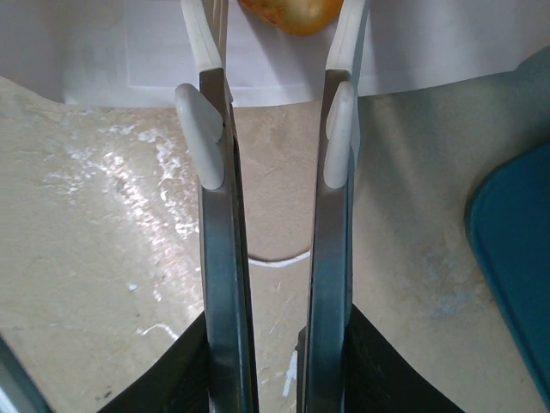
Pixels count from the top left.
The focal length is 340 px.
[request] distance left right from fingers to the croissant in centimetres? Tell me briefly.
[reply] 0.9 centimeters right, approximately.
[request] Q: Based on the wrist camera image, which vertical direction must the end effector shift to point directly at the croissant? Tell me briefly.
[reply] Up, as the camera sees it.
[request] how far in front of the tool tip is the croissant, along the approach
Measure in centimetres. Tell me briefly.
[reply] 10.6 centimeters along the approach axis.
